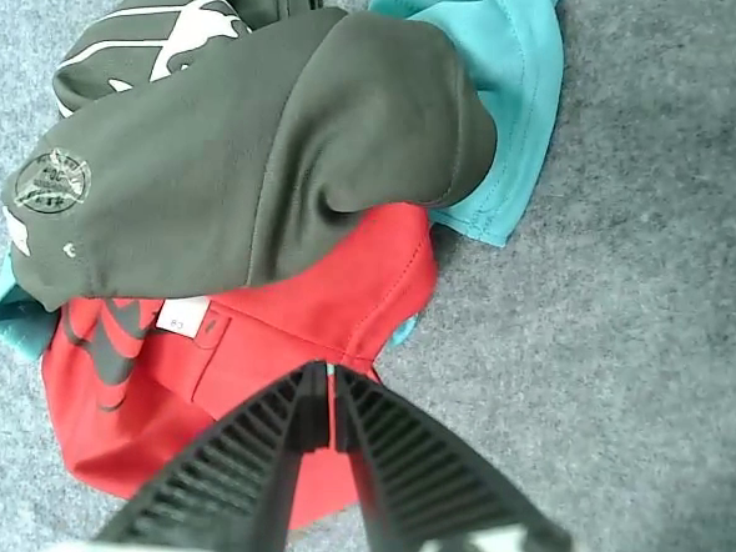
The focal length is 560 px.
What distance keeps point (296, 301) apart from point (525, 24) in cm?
13.9

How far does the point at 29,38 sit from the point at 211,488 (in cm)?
31.7

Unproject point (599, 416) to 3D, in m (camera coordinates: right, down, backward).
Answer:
(0.104, 0.063, -0.255)

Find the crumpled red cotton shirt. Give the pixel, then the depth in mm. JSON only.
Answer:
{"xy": [276, 341], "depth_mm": 222}

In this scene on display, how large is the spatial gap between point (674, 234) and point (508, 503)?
199 millimetres

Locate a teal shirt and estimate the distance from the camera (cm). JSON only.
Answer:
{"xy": [502, 56], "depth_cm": 22.2}

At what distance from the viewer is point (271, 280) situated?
0.655ft

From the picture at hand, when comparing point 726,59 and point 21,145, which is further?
point 21,145

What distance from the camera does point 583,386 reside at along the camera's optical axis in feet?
0.838

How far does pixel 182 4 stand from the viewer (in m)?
0.251

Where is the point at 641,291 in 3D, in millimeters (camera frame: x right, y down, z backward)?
(119, 7, -247)

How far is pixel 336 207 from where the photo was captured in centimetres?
18.8

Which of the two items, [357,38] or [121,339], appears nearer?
[357,38]

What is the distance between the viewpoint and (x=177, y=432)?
0.276 meters

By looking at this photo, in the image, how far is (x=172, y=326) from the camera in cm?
20.2

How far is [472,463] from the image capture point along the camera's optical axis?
0.095 m

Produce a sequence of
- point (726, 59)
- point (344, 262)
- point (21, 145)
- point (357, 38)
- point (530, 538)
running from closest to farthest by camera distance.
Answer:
1. point (530, 538)
2. point (357, 38)
3. point (344, 262)
4. point (726, 59)
5. point (21, 145)

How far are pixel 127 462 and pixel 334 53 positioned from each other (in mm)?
203

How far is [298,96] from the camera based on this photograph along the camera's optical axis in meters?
0.181
